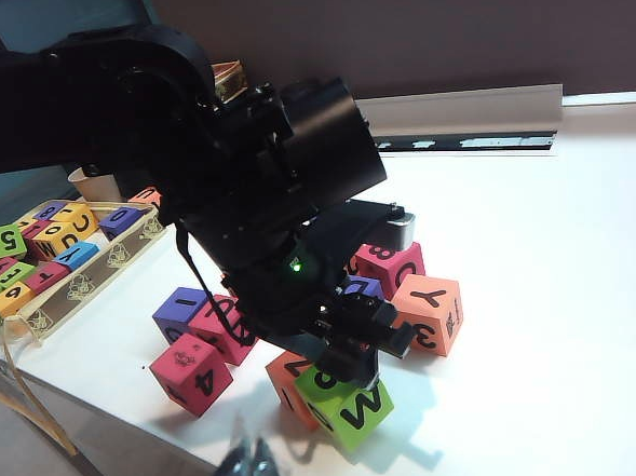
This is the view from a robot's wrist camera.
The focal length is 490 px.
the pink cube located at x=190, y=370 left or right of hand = Left.
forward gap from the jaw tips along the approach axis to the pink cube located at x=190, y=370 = 273 millimetres.
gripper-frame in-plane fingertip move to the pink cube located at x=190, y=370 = Left 96 millimetres and down 252 millimetres.
